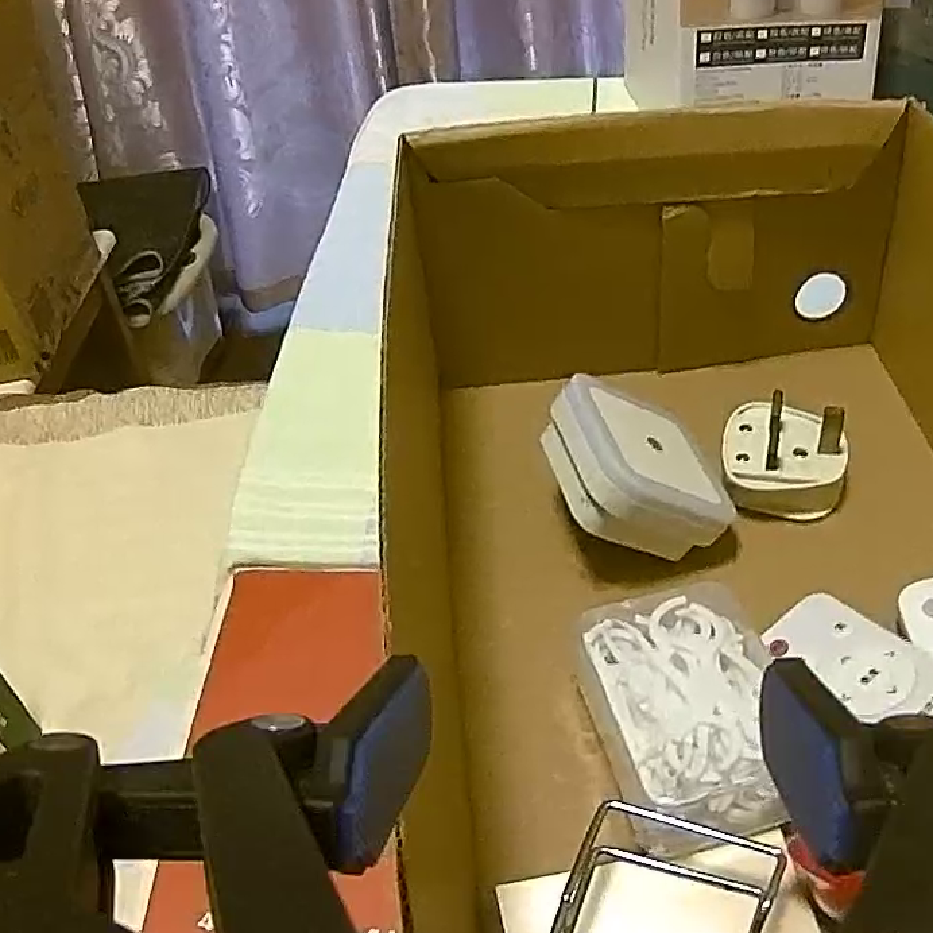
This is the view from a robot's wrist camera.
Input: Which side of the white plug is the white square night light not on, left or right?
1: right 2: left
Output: 1: right
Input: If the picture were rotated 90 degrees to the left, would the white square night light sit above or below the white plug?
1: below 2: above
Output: 1: below
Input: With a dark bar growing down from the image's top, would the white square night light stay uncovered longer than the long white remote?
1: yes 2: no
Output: 2: no
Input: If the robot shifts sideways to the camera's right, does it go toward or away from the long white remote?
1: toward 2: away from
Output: 1: toward
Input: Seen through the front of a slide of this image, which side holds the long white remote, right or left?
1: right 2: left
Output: 1: right
